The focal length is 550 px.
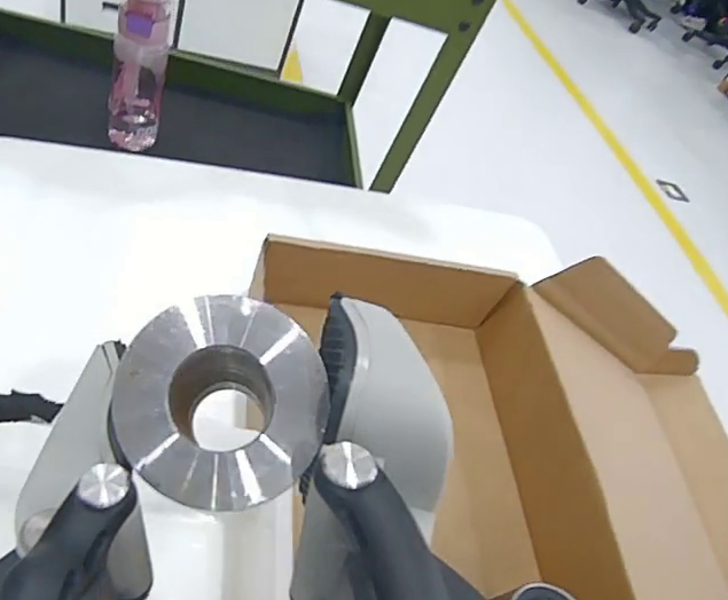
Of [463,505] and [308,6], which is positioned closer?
[463,505]

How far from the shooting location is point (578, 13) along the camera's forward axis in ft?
12.12

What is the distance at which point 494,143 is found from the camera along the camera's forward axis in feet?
7.06

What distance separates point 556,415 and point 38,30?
98.4 centimetres

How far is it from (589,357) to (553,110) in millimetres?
2291

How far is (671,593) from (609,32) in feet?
12.94

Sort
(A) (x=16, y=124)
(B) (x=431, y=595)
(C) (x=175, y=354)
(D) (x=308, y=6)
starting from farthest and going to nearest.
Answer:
(D) (x=308, y=6) > (A) (x=16, y=124) > (C) (x=175, y=354) > (B) (x=431, y=595)

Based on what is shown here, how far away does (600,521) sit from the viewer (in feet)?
1.17

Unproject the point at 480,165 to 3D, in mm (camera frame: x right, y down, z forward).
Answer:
(380, -456, 2009)

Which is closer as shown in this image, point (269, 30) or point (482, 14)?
point (482, 14)

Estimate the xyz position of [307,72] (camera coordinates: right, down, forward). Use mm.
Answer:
(-221, -852, 2106)

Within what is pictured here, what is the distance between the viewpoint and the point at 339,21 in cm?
251.0

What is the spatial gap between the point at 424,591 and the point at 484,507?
35.5 cm

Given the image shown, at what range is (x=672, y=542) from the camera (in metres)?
0.41

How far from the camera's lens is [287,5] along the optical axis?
5.962ft

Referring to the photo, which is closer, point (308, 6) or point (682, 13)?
point (308, 6)

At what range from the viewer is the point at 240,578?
0.29 m

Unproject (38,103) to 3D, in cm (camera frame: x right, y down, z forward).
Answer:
(-50.2, -31.0, 78.4)

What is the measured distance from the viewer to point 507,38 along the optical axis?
9.664 ft

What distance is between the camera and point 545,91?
2.66 metres

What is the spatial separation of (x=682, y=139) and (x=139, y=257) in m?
3.02

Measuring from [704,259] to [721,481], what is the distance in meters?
1.85

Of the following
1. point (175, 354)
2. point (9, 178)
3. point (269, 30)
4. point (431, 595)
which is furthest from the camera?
point (269, 30)
